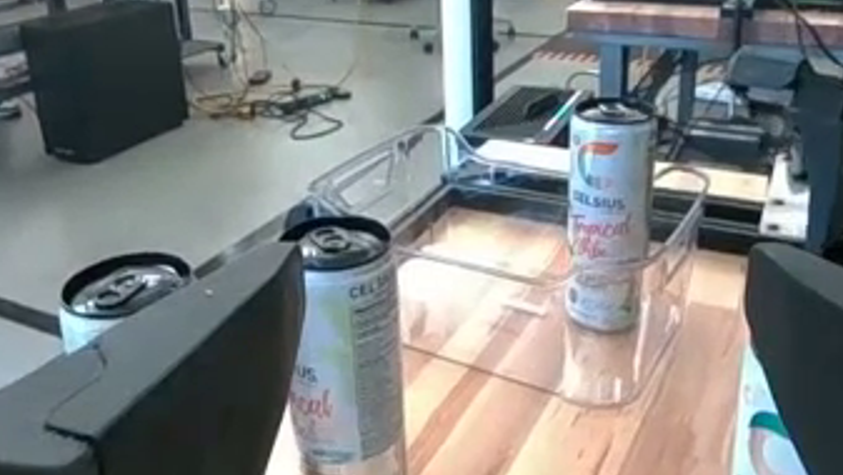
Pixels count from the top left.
Question: What advance is still needed to bring the fingertips level with the soda can at <611, 126> in inches?
Answer: 14.6

Question: How much lateral travel brings the tool tip in line with the soda can at <611, 126> in inches? Count left as positive.
Answer: -3.1

